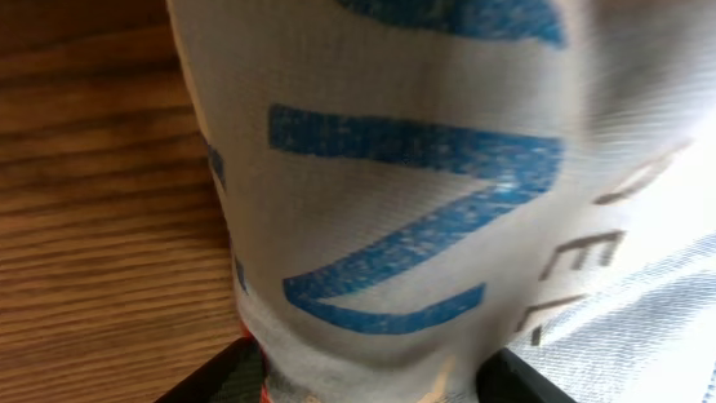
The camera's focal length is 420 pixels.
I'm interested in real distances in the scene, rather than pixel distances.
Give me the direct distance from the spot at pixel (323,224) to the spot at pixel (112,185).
4.9 cm
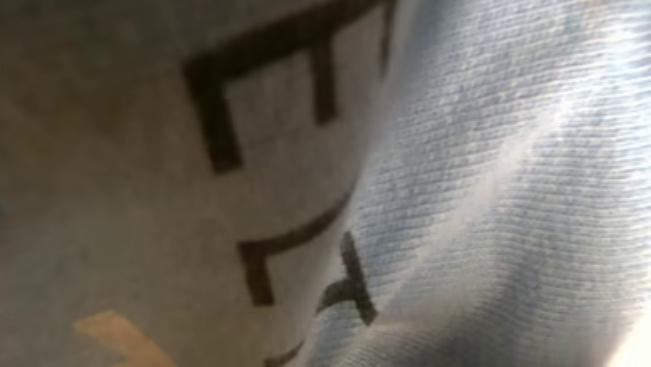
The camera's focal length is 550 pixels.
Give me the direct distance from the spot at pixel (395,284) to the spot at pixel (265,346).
2.1 cm
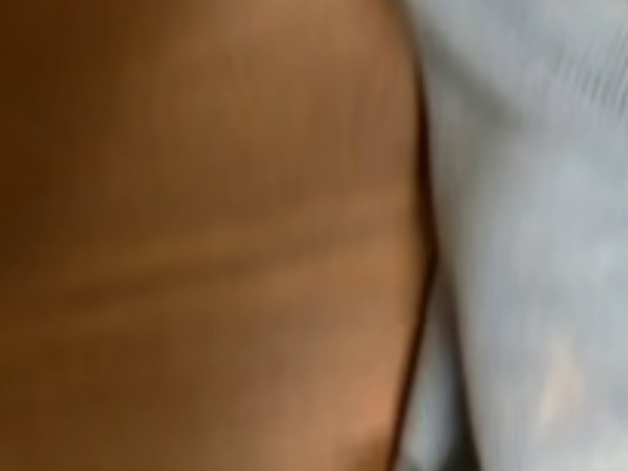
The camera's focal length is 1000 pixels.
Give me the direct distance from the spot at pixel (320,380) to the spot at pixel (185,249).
3.7 cm
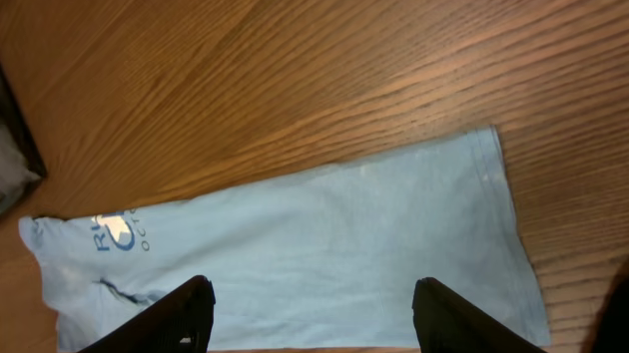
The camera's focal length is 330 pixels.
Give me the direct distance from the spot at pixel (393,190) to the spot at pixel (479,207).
6.4 cm
